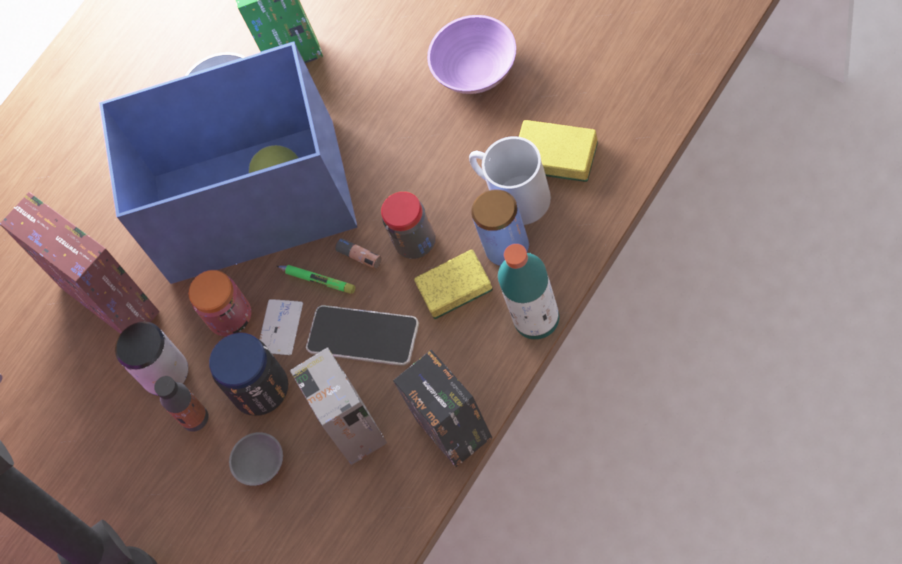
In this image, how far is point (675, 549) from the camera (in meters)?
2.655

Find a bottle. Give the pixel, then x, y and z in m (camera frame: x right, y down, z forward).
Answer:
[181, 404], at (-0.378, 0.171, 2.168)

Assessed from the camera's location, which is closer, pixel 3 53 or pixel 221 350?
pixel 221 350

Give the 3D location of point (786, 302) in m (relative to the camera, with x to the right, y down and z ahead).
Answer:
(0.609, 0.036, 2.812)

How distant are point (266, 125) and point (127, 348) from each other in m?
0.428

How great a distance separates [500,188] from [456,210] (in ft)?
0.461

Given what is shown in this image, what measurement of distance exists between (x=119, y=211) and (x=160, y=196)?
0.259 m

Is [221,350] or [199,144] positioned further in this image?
[199,144]

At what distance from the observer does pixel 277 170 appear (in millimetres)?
2162

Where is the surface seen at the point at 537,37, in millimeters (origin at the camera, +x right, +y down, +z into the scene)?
(136, -384, 2434)

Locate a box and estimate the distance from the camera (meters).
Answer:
(443, 407), 2.020 meters

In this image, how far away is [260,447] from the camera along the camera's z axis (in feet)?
7.260

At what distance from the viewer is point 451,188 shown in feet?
7.692

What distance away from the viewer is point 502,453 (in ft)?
9.147

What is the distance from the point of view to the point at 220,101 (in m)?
2.321

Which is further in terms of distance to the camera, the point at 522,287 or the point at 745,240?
the point at 745,240

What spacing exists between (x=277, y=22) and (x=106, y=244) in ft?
1.436

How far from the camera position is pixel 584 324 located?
286.7 cm

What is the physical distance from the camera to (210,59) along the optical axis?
8.191ft
